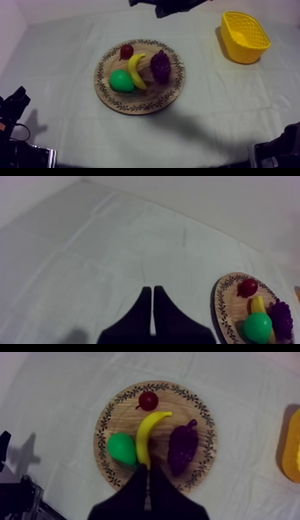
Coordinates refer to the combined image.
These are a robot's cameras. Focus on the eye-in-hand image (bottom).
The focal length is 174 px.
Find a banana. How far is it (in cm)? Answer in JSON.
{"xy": [145, 437], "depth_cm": 39.3}
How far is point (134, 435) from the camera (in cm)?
43.0
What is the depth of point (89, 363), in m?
0.49
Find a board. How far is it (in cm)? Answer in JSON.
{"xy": [201, 419], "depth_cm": 41.2}
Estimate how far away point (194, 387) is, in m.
0.44
